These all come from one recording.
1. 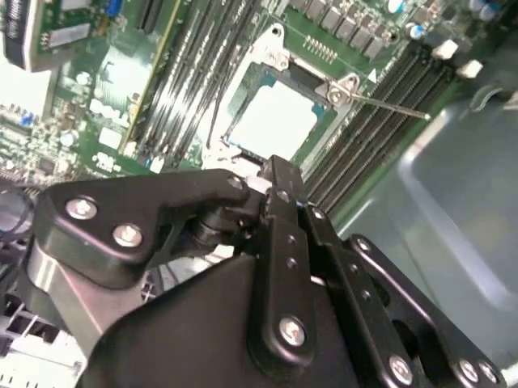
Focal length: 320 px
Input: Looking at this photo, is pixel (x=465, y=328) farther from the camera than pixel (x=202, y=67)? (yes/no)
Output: No
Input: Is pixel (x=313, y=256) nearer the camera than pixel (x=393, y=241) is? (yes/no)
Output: Yes
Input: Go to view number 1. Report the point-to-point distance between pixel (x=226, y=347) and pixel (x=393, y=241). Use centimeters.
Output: My estimate is 17.1 cm.
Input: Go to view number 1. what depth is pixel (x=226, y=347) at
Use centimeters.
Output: 6.0 cm.
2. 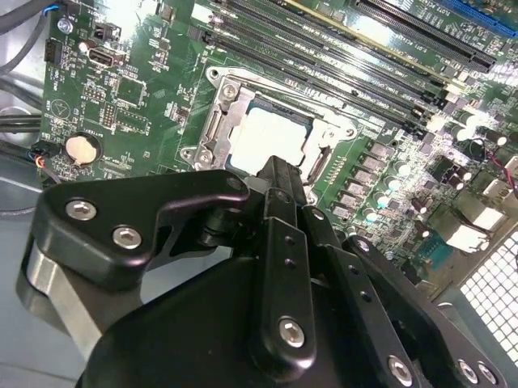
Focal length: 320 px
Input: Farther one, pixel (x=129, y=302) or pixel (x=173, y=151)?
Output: The more distant is pixel (x=173, y=151).
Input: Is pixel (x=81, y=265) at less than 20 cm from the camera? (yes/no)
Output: Yes
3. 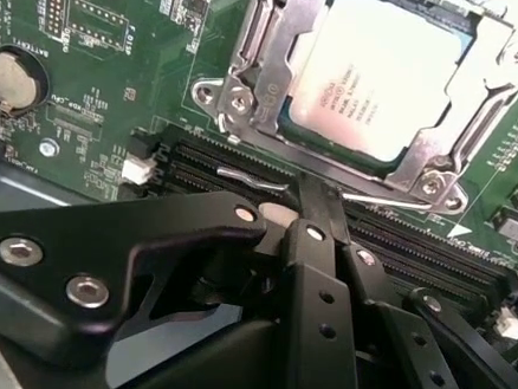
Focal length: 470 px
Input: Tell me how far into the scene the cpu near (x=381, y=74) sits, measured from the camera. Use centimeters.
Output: 14.0 cm from the camera.
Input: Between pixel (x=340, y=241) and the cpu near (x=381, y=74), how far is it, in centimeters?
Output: I get 5.2 cm.
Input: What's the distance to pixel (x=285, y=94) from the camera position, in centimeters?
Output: Looks like 15.0 cm.
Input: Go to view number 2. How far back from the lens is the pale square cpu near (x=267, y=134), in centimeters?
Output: Around 20.5 cm.
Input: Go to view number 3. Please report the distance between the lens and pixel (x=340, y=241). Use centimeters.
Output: 12.7 cm.
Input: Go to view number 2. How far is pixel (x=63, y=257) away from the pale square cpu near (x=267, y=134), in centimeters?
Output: About 15.5 cm.
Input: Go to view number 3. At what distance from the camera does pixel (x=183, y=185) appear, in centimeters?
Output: Somewhere near 17.7 cm.
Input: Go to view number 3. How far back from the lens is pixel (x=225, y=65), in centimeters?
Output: I'd estimate 15.8 cm.
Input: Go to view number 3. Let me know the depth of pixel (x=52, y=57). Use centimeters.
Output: The depth is 17.0 cm.
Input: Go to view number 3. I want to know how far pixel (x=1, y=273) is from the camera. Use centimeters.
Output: Around 6.6 cm.
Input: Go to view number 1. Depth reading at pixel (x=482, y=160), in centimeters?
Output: Approximately 17.4 cm.
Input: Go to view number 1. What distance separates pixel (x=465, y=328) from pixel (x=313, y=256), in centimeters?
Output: About 8.9 cm apart.
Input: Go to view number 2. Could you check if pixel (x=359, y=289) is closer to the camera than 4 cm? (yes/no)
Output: No
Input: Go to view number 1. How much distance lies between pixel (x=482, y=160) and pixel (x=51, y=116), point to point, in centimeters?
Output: My estimate is 27.2 cm.
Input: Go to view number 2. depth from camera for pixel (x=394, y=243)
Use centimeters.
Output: 25.7 cm or so.
